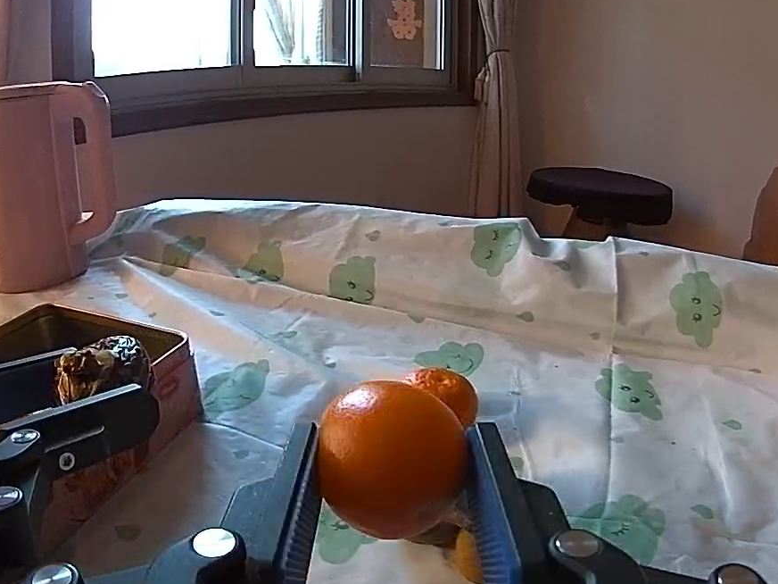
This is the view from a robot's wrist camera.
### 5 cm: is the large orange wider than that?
Nope.

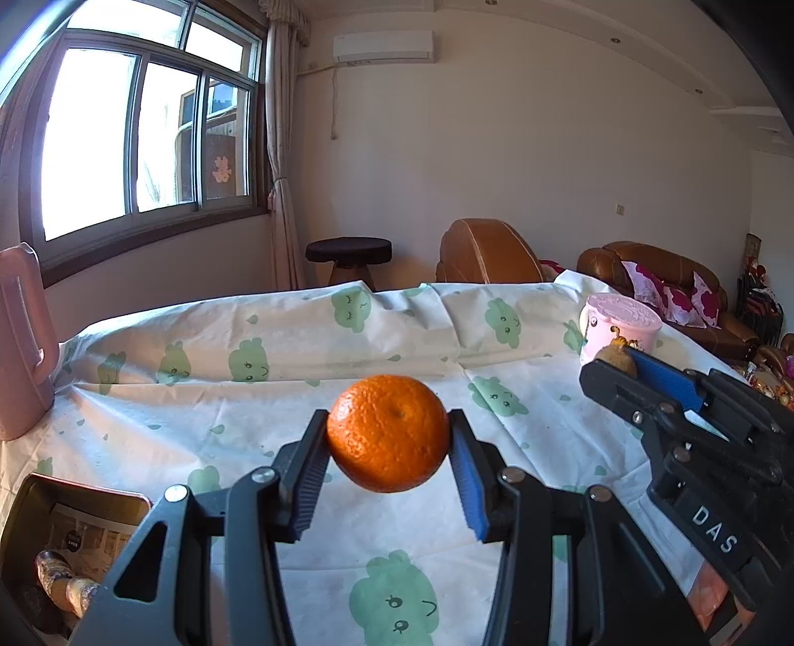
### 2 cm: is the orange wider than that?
Yep.

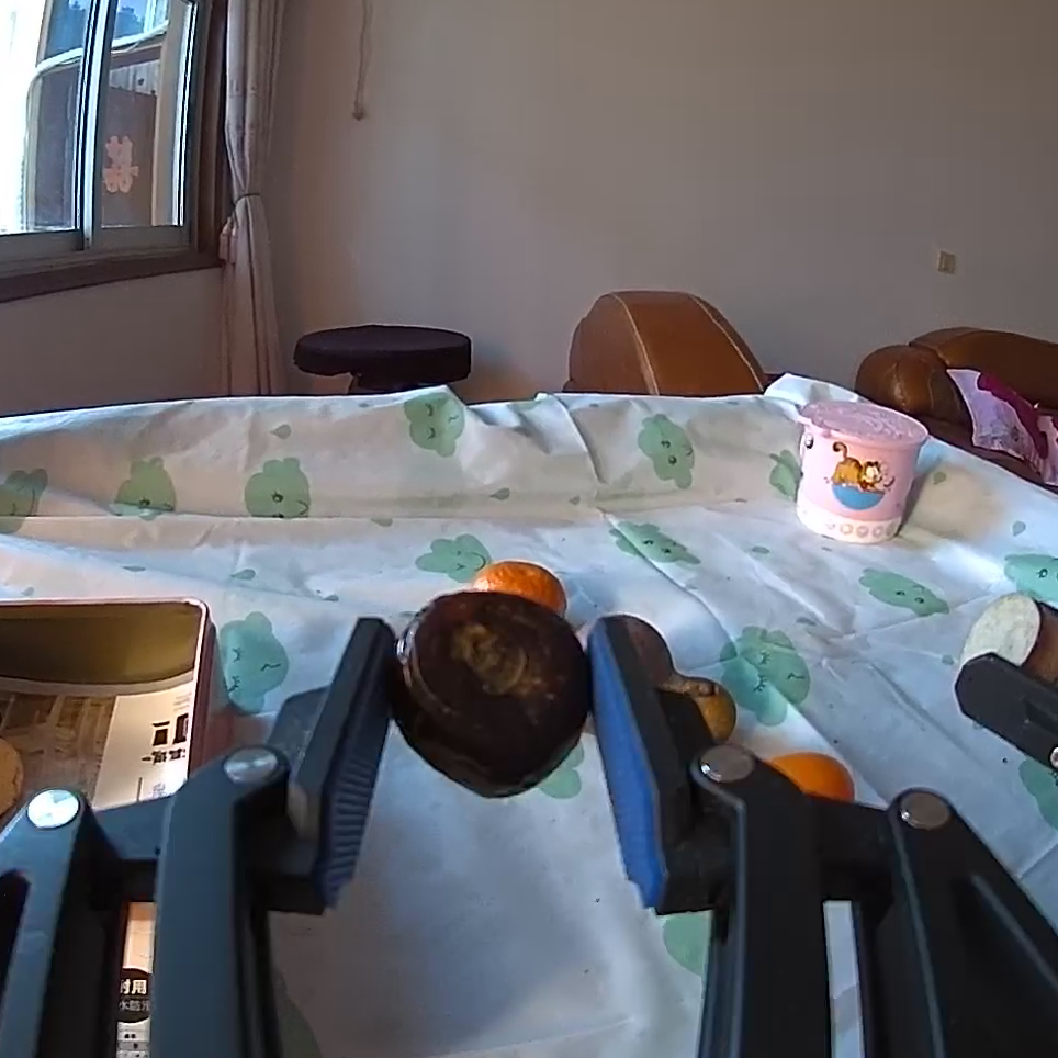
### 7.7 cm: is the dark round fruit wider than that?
Nope.

